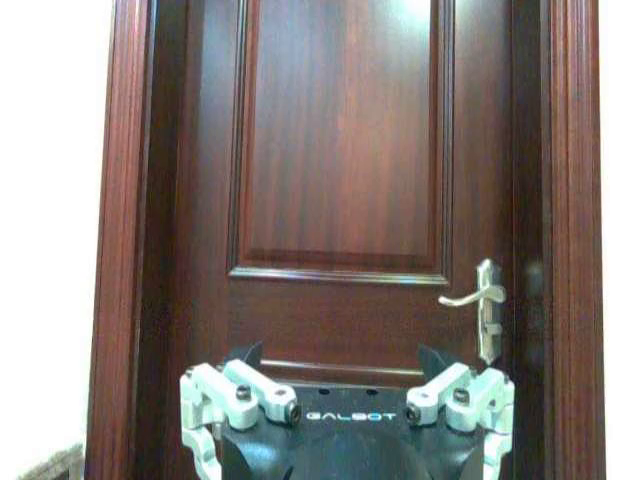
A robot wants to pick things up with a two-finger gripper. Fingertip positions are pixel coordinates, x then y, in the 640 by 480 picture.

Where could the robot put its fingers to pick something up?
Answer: [[475, 280], [476, 305]]

